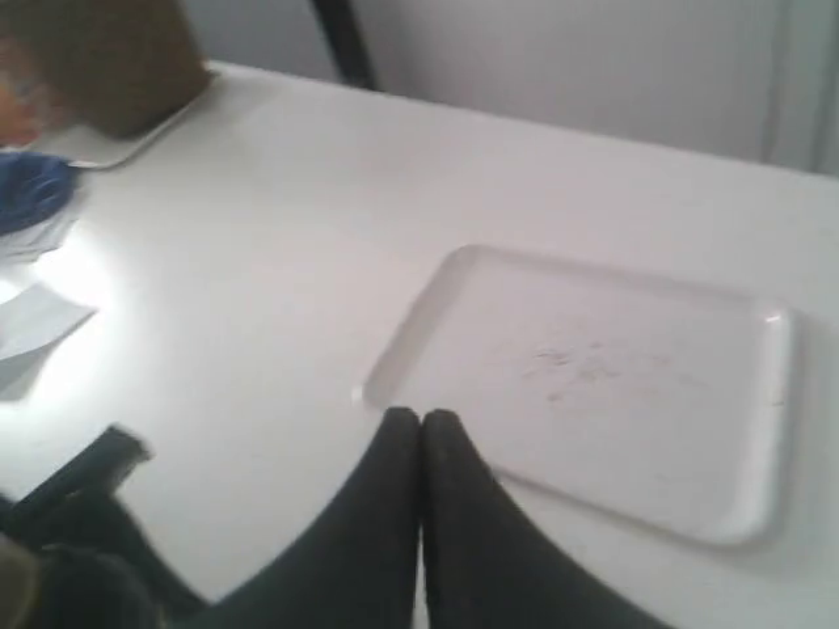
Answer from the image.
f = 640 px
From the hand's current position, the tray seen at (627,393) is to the right.
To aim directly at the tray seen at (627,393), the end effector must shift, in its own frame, down.
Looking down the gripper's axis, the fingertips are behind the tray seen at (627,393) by 273 mm.
